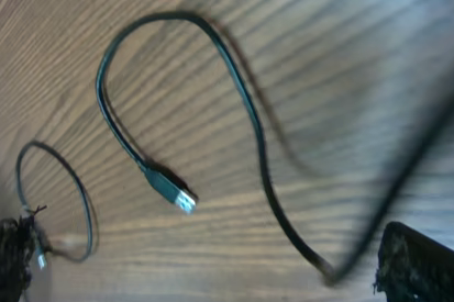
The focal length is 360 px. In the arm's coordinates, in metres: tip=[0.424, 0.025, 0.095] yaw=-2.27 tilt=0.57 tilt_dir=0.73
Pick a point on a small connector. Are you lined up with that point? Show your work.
Small connector: pixel (168, 185)
Where the gripper would land: (321, 119)
Error right in the image ≈ -0.098 m
Error up in the image ≈ -0.070 m
Image right, in the arm's axes = (cos(yaw), sin(yaw)) = (cos(-2.27), sin(-2.27)) = (-0.644, -0.765)
Image up, in the arm's axes = (-sin(yaw), cos(yaw)) = (0.765, -0.644)
Move = error right · image right + error up · image up = -0.098 · (-0.644, -0.765) + (-0.070) · (0.765, -0.644) = (0.010, 0.120) m
New position = tip + move = (0.424, 0.025) + (0.010, 0.120) = (0.434, 0.145) m
Length of the move = √(0.010² + 0.120²) = 0.120 m
Lined up (within 0.02 m)? 0.120 ≥ 0.02, so no
